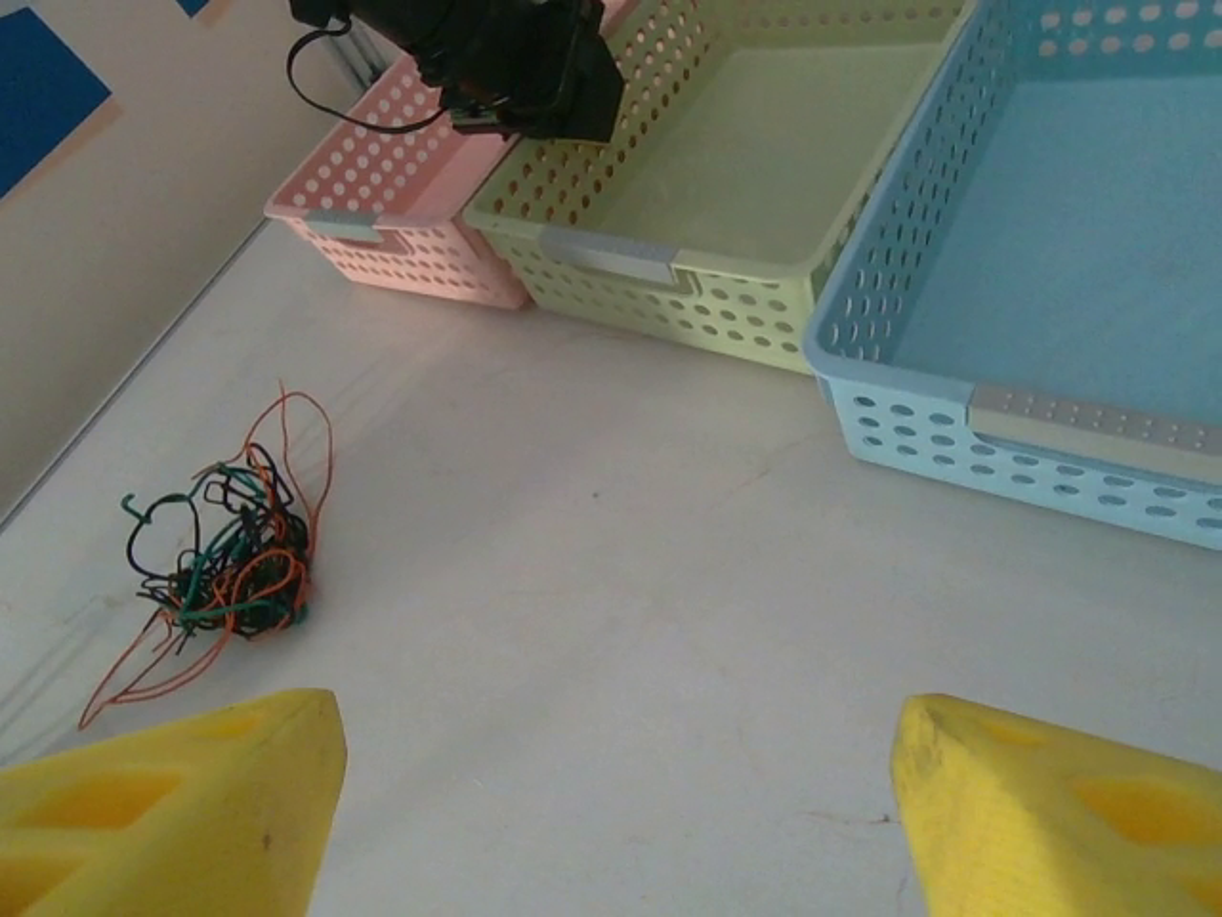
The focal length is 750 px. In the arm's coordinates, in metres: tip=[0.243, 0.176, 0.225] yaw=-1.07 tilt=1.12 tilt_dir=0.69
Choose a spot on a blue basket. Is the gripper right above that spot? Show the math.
Blue basket: pixel (1016, 329)
Where the gripper would land: (830, 893)
Error right in the image: about 0.119 m
Error up in the image: about 0.222 m
Image right, in the arm's axes = (cos(yaw), sin(yaw)) = (cos(-1.07), sin(-1.07)) = (0.480, -0.877)
Image up, in the arm's axes = (-sin(yaw), cos(yaw)) = (0.877, 0.480)
Move = error right * image right + error up * image up = 0.119 * (0.480, -0.877) + 0.222 * (0.877, 0.480) = (0.252, 0.002) m
Target = tip + move = (0.243, 0.176) + (0.252, 0.002) = (0.495, 0.178) m
Length of the move = sqrt(0.252^2 + 0.002^2) = 0.252 m
Lined up (within 0.02 m)? 0.252 >= 0.02, so no
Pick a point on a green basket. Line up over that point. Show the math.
Green basket: pixel (697, 230)
Where the gripper would land: (830, 893)
Error right in the image: about -0.024 m
Error up in the image: about 0.355 m
Image right, in the arm's axes = (cos(yaw), sin(yaw)) = (cos(-1.07), sin(-1.07)) = (0.480, -0.877)
Image up, in the arm's axes = (-sin(yaw), cos(yaw)) = (0.877, 0.480)
Move = error right * image right + error up * image up = -0.024 * (0.480, -0.877) + 0.355 * (0.877, 0.480) = (0.300, 0.191) m
Target = tip + move = (0.243, 0.176) + (0.300, 0.191) = (0.543, 0.367) m
Length of the move = sqrt(0.300^2 + 0.191^2) = 0.356 m
Lined up before the move (within 0.02 m)? 0.356 >= 0.02, so no
